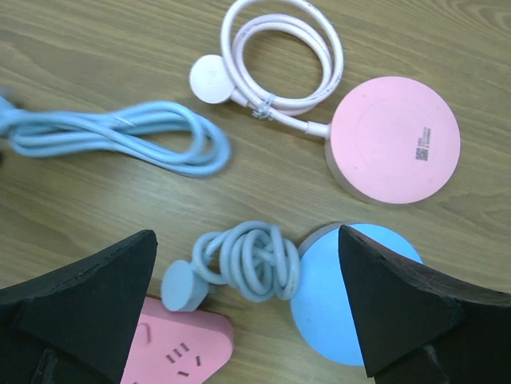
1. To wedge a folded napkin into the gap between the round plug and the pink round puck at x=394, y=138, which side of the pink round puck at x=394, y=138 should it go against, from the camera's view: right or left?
Left
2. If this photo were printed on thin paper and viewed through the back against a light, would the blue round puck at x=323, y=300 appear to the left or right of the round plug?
Left
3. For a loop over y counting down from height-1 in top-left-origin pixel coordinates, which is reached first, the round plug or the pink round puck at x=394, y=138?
The round plug
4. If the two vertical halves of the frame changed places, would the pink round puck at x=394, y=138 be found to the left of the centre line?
Yes
